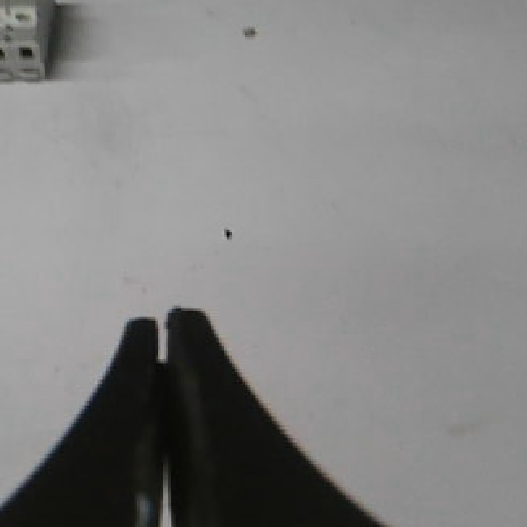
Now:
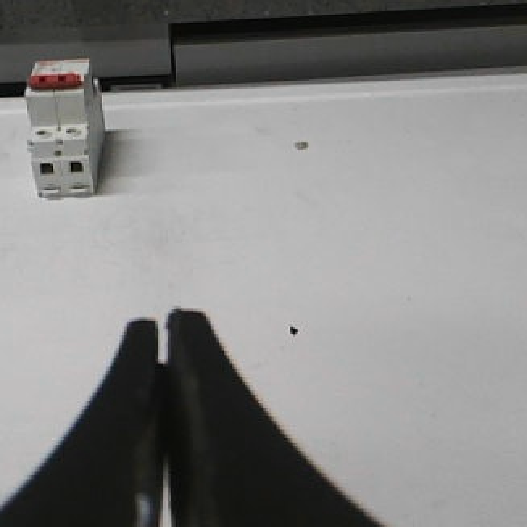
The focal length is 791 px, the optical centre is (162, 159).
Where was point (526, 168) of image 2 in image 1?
[456, 65]
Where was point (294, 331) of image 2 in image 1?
[228, 234]
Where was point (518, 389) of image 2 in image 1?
[416, 291]
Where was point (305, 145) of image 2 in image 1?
[253, 32]
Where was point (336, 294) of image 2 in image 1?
[268, 194]
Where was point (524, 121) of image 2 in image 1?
[462, 12]
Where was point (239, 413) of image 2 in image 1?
on the gripper
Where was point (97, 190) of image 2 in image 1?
[48, 75]
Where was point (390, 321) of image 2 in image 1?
[314, 223]
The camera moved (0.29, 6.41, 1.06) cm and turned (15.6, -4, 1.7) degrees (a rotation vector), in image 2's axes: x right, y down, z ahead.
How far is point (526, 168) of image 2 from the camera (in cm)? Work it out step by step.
In image 1: (456, 65)
Lens distortion: small
With the camera's turn undone = (456, 65) rotated by (-15.6, 4, -1.7) degrees = (522, 272)
Disparity in y = 272 - 168 = 104 px
Pixels from centre = 272 - 159 = 113 px
Depth = (focal length * move down - pixels from centre * move ahead) / disparity = (791 * 6.41 - 113 * 1.06) / 104 = (5070.31 - 119.78) / 104 = 4950.53 / 104 = 47.6 cm
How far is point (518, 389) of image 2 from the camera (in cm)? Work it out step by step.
In image 1: (416, 291)
Lens distortion: small
With the camera's turn undone = (416, 291) rotated by (-15.6, 4, -1.7) degrees = (512, 527)
Disparity in y = 527 - 389 = 138 px
Pixels from centre = 527 - 159 = 368 px
Depth = (focal length * move down - pixels from centre * move ahead) / disparity = (791 * 6.41 - 368 * 1.06) / 138 = (5070.31 - 390.08) / 138 = 4680.23 / 138 = 33.9 cm
